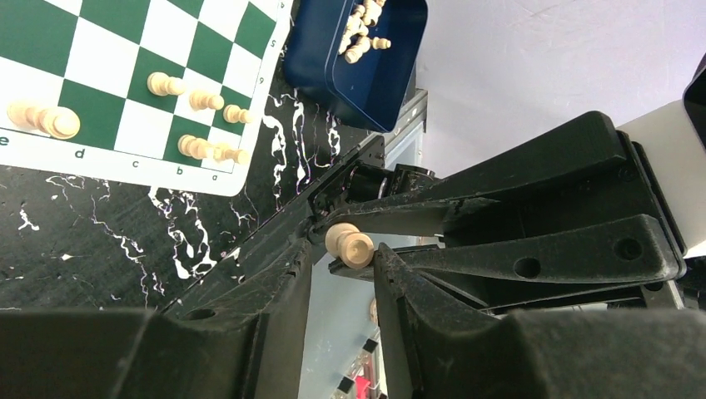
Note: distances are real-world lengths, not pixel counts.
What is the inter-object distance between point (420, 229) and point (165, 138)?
0.209 meters

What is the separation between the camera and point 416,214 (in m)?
0.166

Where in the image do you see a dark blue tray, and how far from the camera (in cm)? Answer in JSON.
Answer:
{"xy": [316, 50], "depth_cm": 34.6}

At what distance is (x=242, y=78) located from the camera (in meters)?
0.323

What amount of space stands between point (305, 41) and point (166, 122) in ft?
0.521

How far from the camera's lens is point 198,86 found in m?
0.288

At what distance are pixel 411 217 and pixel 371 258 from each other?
0.035 metres

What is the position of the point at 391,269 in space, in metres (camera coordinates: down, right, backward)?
(0.019, 0.013, -0.105)

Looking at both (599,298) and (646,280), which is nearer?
(646,280)

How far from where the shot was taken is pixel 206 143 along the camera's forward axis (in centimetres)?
28.1

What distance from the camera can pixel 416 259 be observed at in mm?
153

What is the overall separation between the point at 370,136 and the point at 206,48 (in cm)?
33.0

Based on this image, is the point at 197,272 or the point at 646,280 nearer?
the point at 646,280

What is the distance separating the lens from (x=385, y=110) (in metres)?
0.504

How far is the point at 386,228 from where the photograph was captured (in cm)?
17.7

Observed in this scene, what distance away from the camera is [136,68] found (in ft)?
0.801

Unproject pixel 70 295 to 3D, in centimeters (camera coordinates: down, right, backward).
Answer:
(6.4, -19.2, -24.7)

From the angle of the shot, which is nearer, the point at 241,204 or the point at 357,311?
the point at 241,204
